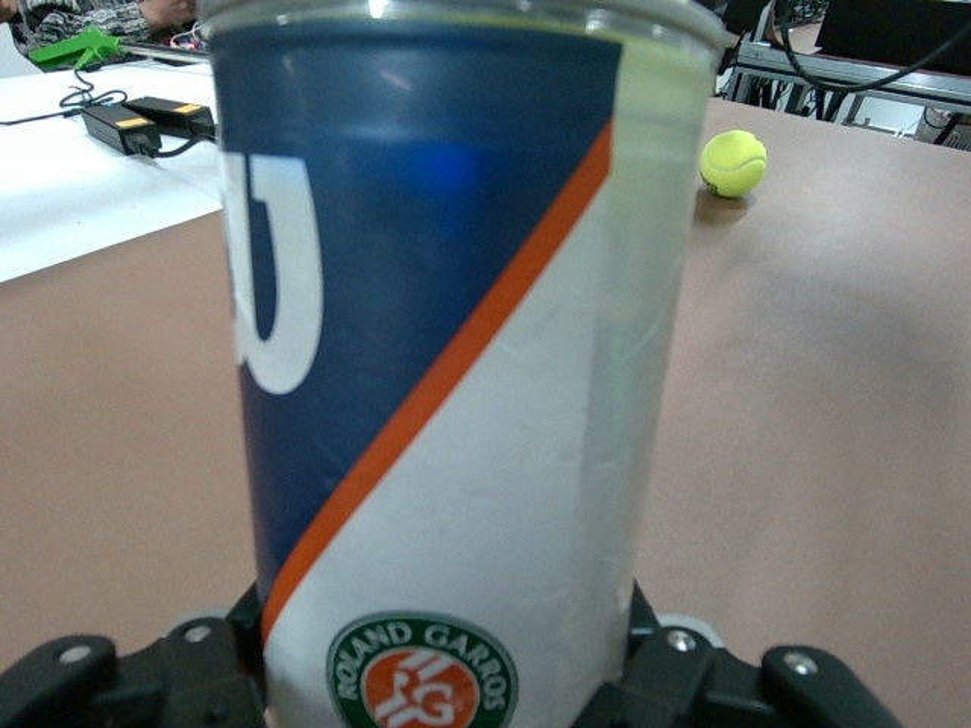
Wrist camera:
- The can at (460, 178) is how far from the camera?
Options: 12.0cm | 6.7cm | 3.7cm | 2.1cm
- 6.7cm
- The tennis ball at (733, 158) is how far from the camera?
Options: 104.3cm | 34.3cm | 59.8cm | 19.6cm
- 59.8cm
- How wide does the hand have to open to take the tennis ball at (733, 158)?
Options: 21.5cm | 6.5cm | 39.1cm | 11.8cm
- 6.5cm
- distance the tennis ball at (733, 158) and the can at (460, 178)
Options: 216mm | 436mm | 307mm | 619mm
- 619mm
